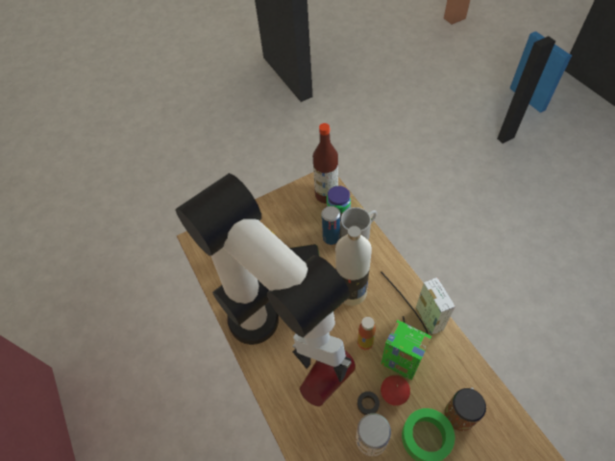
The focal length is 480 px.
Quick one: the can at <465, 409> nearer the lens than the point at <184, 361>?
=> yes
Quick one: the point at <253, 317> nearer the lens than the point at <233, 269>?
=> no
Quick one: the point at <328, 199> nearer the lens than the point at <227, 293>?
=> no
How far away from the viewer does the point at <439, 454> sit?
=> approx. 107 centimeters
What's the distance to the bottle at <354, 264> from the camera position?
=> approx. 114 centimeters
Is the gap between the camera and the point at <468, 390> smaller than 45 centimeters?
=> no
